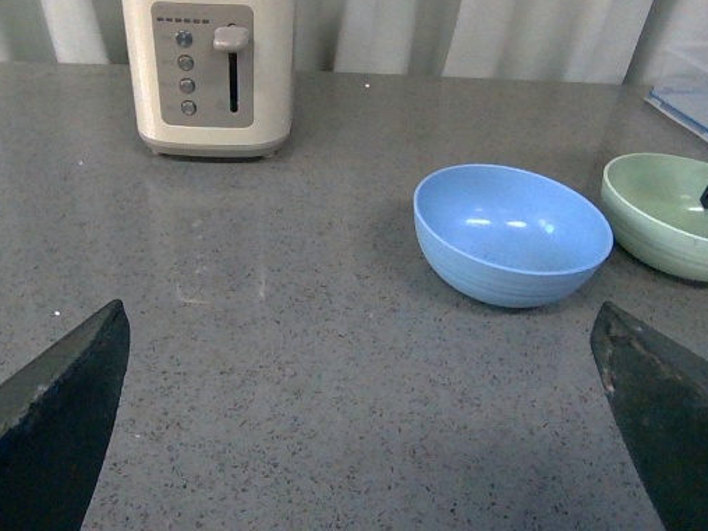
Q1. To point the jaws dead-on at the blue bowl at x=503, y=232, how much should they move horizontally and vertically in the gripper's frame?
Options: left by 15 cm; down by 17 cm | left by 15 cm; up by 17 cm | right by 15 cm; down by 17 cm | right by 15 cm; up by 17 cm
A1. right by 15 cm; down by 17 cm

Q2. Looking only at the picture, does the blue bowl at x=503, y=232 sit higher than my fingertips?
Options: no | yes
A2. yes

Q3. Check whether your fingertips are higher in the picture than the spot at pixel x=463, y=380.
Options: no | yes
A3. yes

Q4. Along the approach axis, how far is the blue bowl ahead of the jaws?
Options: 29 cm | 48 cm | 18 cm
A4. 29 cm

